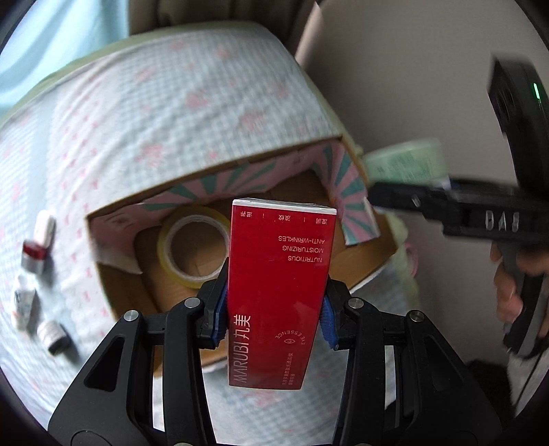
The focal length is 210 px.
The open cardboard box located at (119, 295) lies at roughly 156 mm from the camera.
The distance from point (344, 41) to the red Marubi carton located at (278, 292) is 657 mm.
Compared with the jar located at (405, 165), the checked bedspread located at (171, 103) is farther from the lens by 185 mm.
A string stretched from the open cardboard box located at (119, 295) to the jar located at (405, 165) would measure 263 mm.
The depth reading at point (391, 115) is 436 mm.
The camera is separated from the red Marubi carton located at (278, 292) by 83 mm.
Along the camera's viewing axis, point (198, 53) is 340 mm out.
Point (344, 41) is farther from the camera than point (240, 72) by 84 mm.
